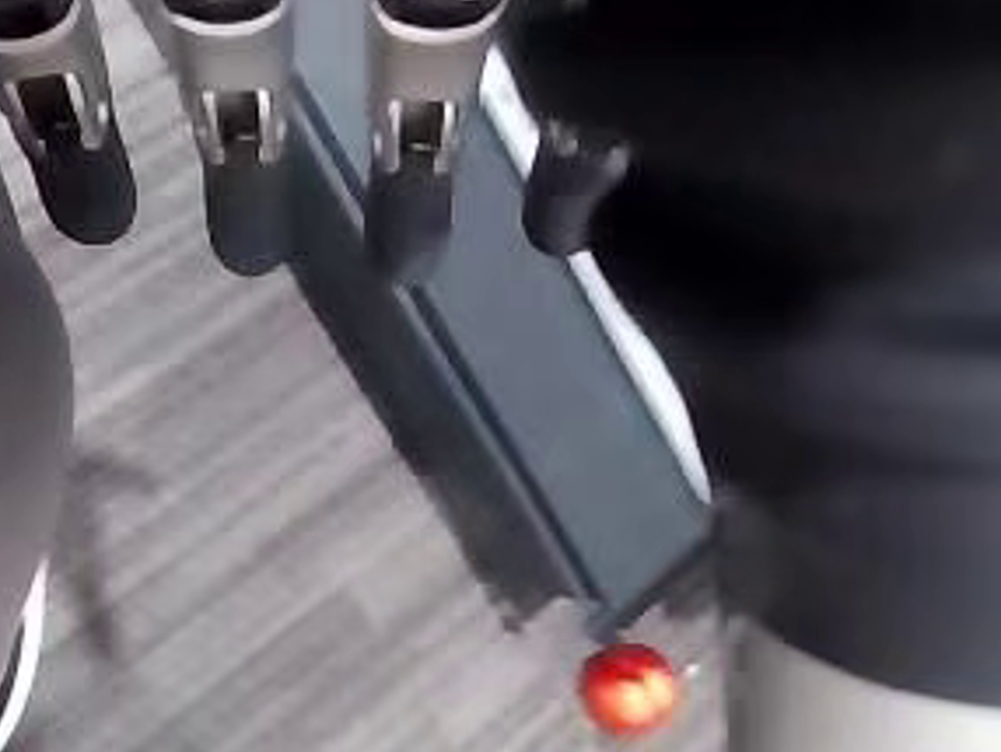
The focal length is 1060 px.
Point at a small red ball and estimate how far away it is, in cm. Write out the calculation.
Position in the image: (628, 683)
Opposite edges: (583, 697), (676, 679)
Size in pixels = √((676 - 583)² + (697 - 679)²) = 95 px
Actual size ≈ 6.1 cm
Depth = focal length × actual size / size in pixels = 1060 × 6.1 / 95 = 68.1 cm
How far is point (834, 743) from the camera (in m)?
0.099
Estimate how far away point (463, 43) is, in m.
0.128
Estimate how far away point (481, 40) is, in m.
0.129
